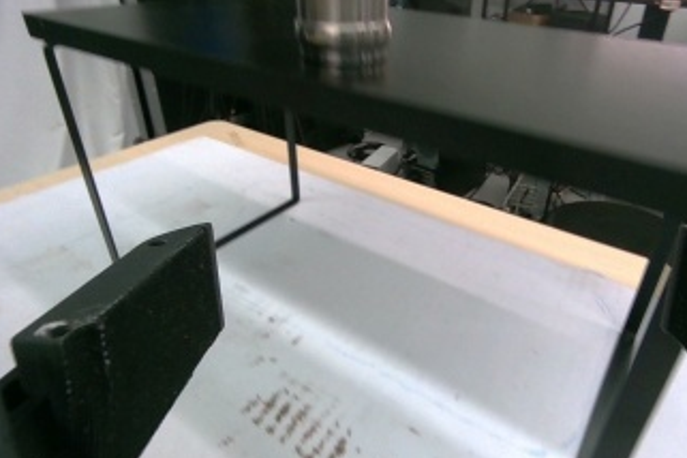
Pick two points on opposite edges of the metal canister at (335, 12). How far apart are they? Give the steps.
Actual size ≈ 3.7 cm
Edge pixels: (297, 13), (385, 11)
Size in the image = √((385 - 297)² + (13 - 11)²) = 88 px
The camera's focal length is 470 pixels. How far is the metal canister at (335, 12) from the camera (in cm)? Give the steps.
Distance from the camera = focal length × actual size / size in the image = 470 × 3.7 / 88 = 19.8 cm
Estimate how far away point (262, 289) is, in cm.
39.9
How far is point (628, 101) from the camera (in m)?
0.167
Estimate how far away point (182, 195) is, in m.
0.534
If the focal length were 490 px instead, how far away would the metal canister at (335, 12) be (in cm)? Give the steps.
Distance from the camera = focal length × actual size / size in the image = 490 × 3.7 / 88 = 20.6 cm
